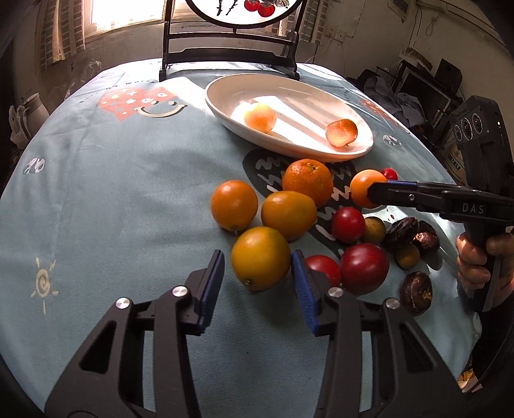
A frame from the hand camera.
If the image were spun a whole turn in its own plane, would the small orange at (342, 132) lie to the right or left of the pale fruit at (260, 116)? Answer: right
If a portrait-mode effect kept the foreground crisp and blurred the background, which of the small orange at (342, 132) or the yellow-orange fruit at (260, 262) would end up sharper? Answer: the yellow-orange fruit
Suppose two grippers wait at opposite side edges of the image. Which one, right or left, has the longer reach to the blue patterned cloth at (128, 192)? Answer: right
Moving sideways at a steady speed, the blue patterned cloth at (128, 192) would exit the picture quickest by heading which way, right or left? Answer: left
If the image were rotated 180 degrees in its own plane, which side of the pale fruit at (260, 116) would the small orange at (342, 132) be on, right or left? Answer: left
